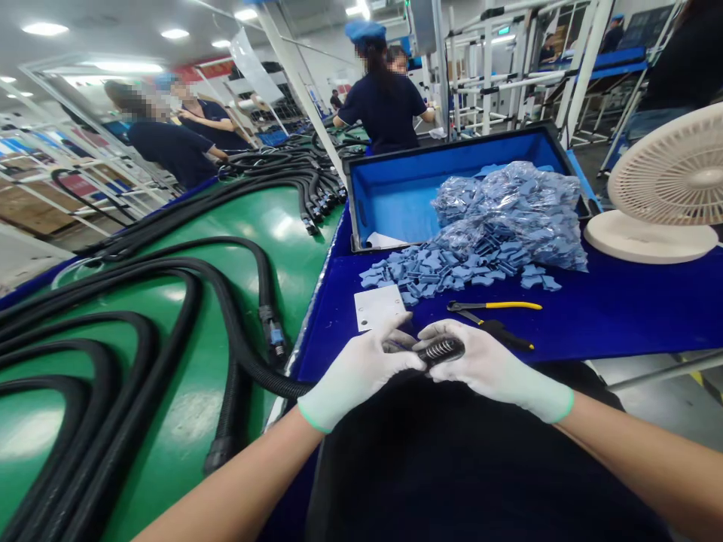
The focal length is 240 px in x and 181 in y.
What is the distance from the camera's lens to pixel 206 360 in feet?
2.09

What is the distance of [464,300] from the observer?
420 mm

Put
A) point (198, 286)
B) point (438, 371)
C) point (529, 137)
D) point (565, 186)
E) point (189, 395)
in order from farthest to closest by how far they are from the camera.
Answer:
point (198, 286) > point (529, 137) > point (189, 395) > point (565, 186) > point (438, 371)

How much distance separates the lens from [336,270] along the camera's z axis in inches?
25.14

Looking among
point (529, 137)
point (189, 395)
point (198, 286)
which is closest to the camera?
point (189, 395)

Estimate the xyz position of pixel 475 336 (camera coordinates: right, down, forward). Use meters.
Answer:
(0.133, 0.103, 0.257)

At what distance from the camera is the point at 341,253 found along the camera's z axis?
77.7cm

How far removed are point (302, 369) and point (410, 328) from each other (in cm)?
20.8

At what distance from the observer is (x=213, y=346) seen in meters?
0.68

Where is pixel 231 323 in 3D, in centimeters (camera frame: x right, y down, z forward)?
(-28.4, 15.7, 61.0)

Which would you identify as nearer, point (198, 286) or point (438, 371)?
point (438, 371)

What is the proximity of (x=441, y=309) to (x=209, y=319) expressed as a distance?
0.65m

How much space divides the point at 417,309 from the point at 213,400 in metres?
0.46

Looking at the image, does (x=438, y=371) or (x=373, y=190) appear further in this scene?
(x=373, y=190)

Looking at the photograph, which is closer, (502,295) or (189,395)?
(502,295)

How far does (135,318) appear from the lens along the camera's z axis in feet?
2.83

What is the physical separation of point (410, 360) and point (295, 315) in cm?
40.2

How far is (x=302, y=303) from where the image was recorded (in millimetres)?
683

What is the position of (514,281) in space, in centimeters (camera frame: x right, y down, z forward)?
(31.4, 3.0, 43.4)

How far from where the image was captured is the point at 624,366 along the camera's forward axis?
0.85 meters

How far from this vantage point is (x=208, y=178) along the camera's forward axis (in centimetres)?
235.2

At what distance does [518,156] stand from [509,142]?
7.5 cm

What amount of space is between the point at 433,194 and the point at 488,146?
0.25m
